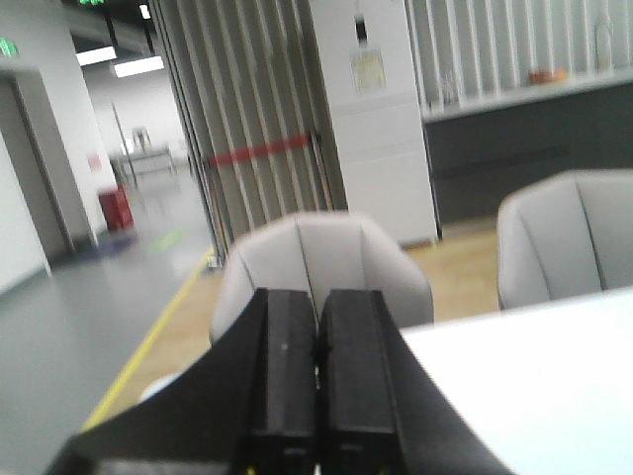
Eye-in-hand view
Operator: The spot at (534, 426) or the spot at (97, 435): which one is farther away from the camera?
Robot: That's the spot at (534, 426).
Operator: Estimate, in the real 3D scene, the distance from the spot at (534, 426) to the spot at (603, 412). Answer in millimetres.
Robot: About 87 millimetres apart.
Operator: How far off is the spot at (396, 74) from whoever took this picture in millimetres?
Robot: Roughly 2998 millimetres from the viewpoint.
